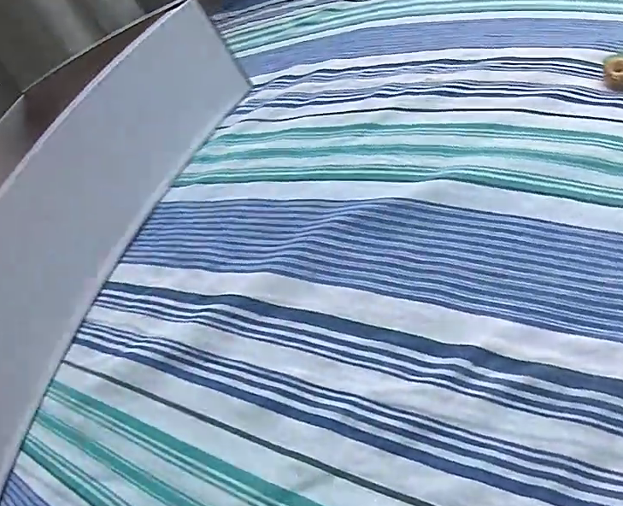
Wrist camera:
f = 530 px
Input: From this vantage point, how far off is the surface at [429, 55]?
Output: 32.8 cm
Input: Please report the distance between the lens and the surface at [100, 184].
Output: 32.8 cm
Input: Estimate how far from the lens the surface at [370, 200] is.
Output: 26.1 cm
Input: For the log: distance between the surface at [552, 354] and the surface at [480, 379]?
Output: 2.8 cm
